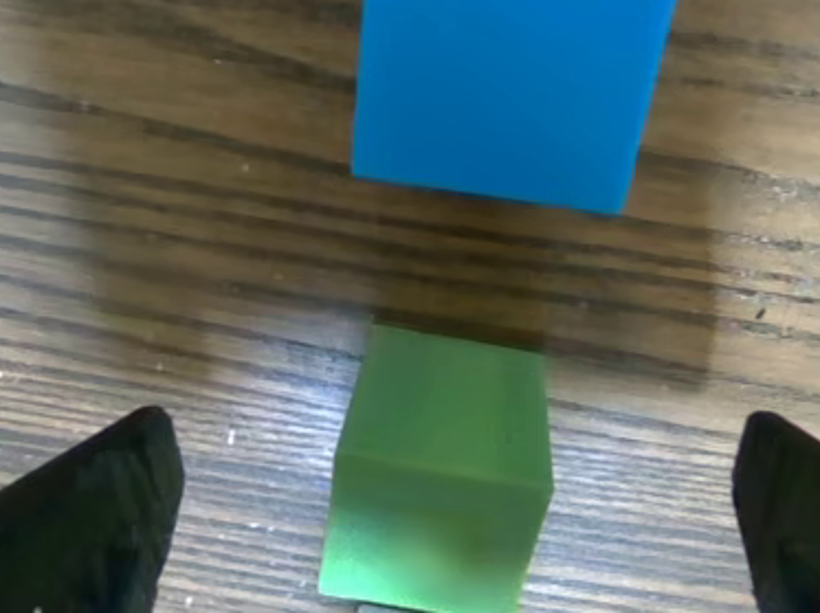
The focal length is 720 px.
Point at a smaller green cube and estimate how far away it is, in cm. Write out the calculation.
Pixel: (440, 495)
Opposite edges: (334, 457), (553, 493)
Size in pixels = √((553 - 334)² + (493 - 457)²) = 222 px
Real size ≈ 2.6 cm
Distance = focal length × real size / size in pixels = 720 × 2.6 / 222 = 8.4 cm
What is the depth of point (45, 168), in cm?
9.8
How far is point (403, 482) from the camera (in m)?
0.084
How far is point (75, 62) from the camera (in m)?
0.093
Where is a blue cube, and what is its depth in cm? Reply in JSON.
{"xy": [522, 42], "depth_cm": 6.7}
